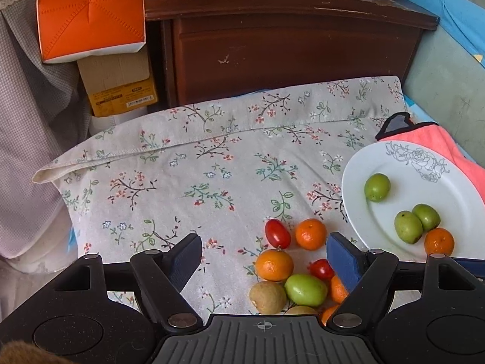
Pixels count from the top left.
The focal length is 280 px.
distance between the orange @ (311, 233) and the cherry tomato @ (277, 233):
29 millimeters
camera depth of the wooden cabinet @ (295, 54):
372 millimeters
estimated width of the orange @ (311, 233):
29 millimeters
